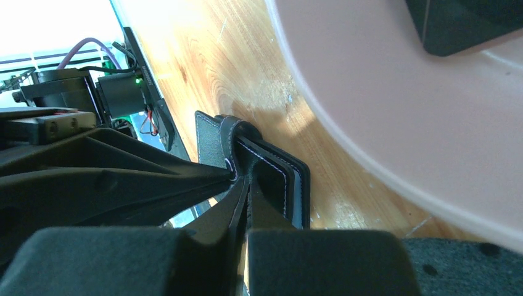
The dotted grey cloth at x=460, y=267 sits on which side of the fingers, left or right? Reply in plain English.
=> Right, judging by the image.
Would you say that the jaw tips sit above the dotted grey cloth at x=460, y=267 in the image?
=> Yes.
